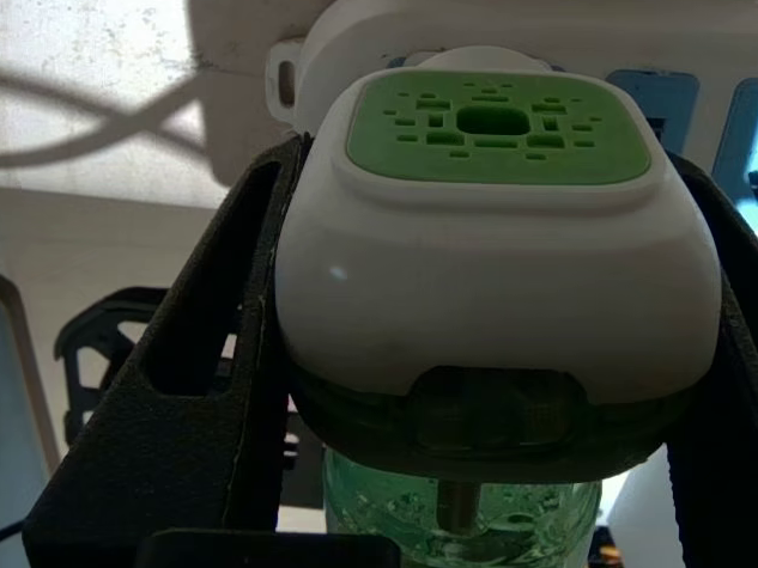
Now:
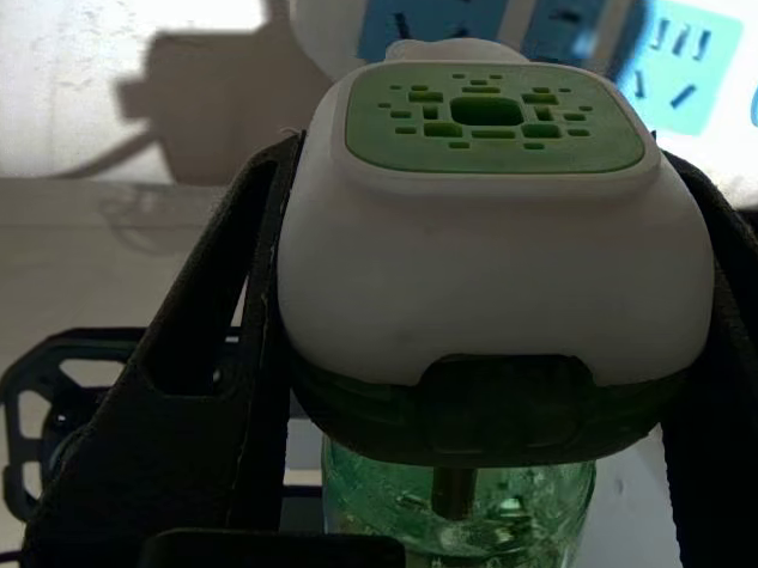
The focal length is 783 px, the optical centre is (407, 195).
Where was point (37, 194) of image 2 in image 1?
hidden
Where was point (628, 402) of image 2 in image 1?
on the gripper
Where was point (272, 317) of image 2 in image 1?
on the gripper
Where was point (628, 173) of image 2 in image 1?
on the gripper
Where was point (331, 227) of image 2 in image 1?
on the gripper
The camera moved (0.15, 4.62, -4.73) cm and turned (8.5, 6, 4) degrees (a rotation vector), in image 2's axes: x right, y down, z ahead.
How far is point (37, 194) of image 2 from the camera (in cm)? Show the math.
Same point in image 1: hidden, so can't triangulate
Estimated depth ~ 105.5 cm
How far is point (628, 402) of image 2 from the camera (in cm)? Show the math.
Same point in image 1: it moves with the camera, so can't triangulate
Estimated depth ~ 8.4 cm
